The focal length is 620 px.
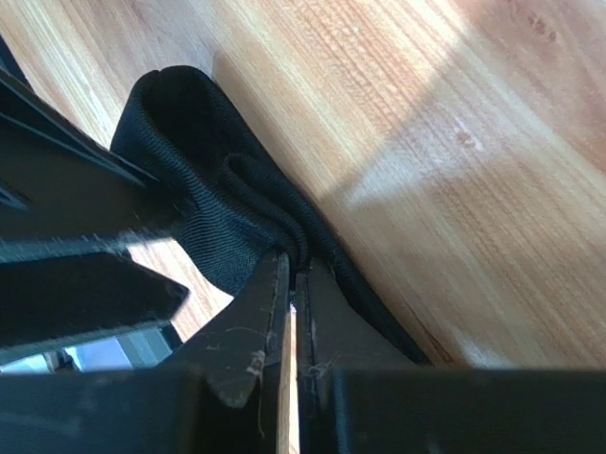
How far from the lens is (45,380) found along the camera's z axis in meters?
0.035

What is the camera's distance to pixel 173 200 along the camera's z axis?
0.499 ft

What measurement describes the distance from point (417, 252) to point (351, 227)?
0.067 ft

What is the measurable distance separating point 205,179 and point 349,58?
5.2 cm

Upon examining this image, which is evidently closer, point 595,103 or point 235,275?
point 595,103

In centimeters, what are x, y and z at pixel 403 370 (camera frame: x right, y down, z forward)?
(0.6, 0.8, 3.5)

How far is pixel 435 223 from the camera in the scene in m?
0.113

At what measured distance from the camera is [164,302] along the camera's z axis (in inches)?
6.80

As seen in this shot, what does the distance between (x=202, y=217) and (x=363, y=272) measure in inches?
1.62

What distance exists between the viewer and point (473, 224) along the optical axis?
0.105m

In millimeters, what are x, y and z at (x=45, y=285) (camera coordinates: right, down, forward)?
(-70, 16, 169)

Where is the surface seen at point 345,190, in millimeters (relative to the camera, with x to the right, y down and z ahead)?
(9, -8, 132)

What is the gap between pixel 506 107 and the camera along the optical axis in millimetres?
88

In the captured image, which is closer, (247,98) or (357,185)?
(357,185)

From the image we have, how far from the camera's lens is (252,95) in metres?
0.147

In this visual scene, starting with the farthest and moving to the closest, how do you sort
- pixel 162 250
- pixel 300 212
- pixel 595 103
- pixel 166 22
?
1. pixel 162 250
2. pixel 166 22
3. pixel 300 212
4. pixel 595 103

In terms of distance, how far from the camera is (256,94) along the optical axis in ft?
0.477

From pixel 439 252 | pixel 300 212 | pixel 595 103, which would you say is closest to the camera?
pixel 595 103

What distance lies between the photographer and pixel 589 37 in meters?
0.074

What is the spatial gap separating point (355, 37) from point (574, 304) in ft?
0.186

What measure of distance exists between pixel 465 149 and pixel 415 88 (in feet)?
0.043

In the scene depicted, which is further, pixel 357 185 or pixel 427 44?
pixel 357 185
